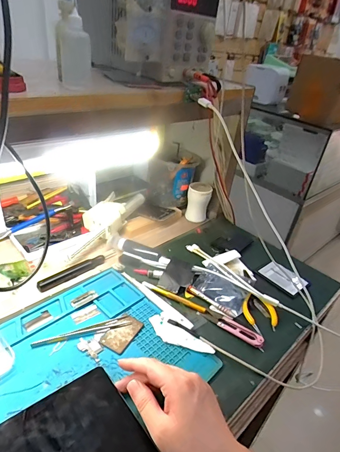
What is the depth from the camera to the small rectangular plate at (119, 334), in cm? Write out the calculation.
Opposite edges: (133, 317), (108, 349)
True size parallel to the image plane ≈ 5.7 cm
Size in pixels = √((133 − 108)² + (349 − 317)²) = 41 px
Focal length ≈ 300 px
Depth = focal length × true size / size in pixels = 300 × 5.7 / 41 = 41.7 cm
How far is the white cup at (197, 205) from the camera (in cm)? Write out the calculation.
Opposite edges: (201, 182), (193, 222)
True size parallel to the image plane ≈ 9.5 cm
Size in pixels = √((201 − 193)² + (222 − 182)²) = 41 px
Depth = focal length × true size / size in pixels = 300 × 9.5 / 41 = 69.5 cm
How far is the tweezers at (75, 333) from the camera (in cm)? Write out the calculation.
Opposite edges: (30, 346), (130, 319)
True size parallel to the image plane ≈ 14.4 cm
Size in pixels = √((130 − 30)² + (346 − 319)²) = 104 px
Depth = focal length × true size / size in pixels = 300 × 14.4 / 104 = 41.5 cm
